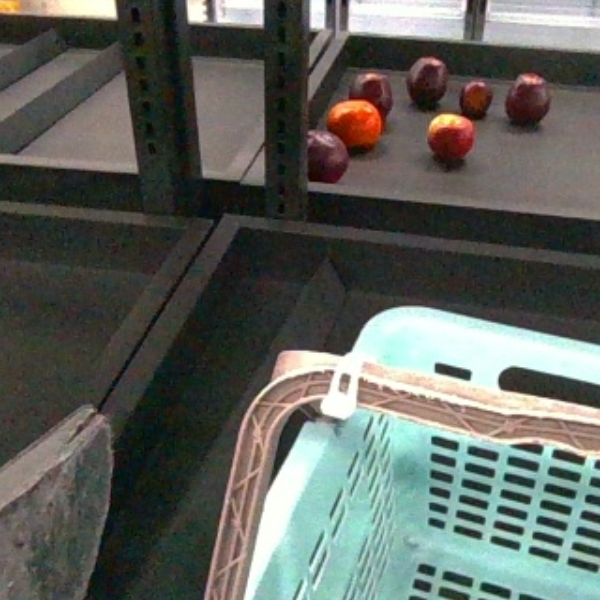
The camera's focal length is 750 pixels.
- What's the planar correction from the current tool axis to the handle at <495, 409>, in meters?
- 0.04 meters right, 0.10 meters down
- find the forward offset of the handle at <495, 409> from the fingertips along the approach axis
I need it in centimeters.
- 12 centimeters
